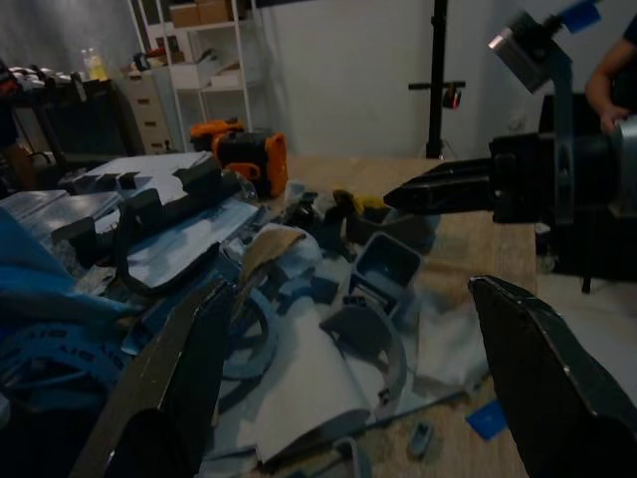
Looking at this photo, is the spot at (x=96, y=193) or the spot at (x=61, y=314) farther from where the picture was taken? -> the spot at (x=96, y=193)
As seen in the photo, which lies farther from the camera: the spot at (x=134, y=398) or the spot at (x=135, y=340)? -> the spot at (x=135, y=340)
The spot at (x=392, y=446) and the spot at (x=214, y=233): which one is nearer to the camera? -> the spot at (x=392, y=446)
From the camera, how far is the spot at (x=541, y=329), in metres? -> 0.077 meters
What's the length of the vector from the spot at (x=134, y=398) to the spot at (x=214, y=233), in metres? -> 0.253 meters
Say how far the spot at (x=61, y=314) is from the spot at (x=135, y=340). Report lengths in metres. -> 0.054 meters
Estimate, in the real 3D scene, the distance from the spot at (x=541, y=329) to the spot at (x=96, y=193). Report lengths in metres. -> 0.546 meters
